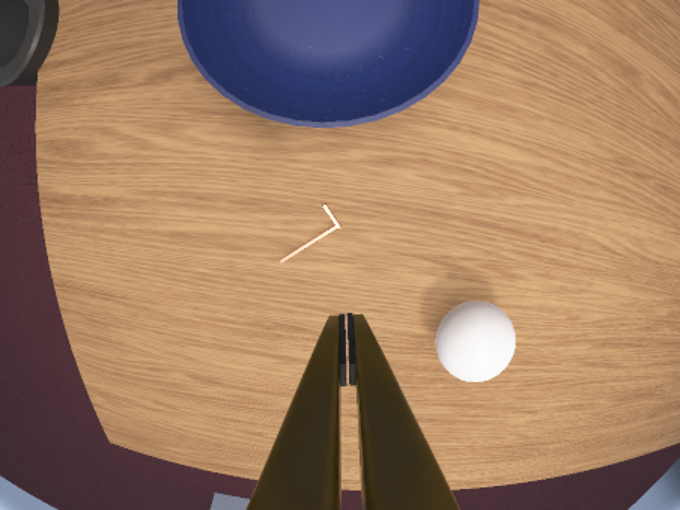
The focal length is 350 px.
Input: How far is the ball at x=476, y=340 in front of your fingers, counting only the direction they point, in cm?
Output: 5.6 centimetres.
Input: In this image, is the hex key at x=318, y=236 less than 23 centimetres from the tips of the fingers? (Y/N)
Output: Y.
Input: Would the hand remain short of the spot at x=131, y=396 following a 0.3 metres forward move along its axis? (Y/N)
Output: N.
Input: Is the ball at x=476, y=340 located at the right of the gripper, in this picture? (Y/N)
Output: Y.
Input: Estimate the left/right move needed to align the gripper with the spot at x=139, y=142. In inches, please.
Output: 5.4 inches to the left.
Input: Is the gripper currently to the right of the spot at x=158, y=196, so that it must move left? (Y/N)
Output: Y.
